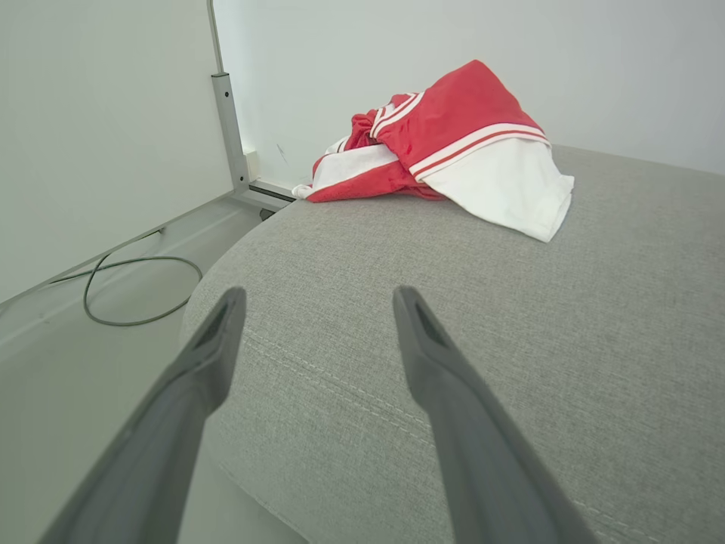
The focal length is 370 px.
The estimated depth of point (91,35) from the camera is 58.4cm.
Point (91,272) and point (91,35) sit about 46.0cm from each other.
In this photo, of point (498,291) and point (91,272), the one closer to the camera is point (498,291).
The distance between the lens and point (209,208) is 96.4cm.
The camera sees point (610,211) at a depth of 34.6cm.
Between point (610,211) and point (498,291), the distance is 15.4cm.
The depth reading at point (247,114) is 99.9cm.
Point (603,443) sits 20.2cm from the camera.
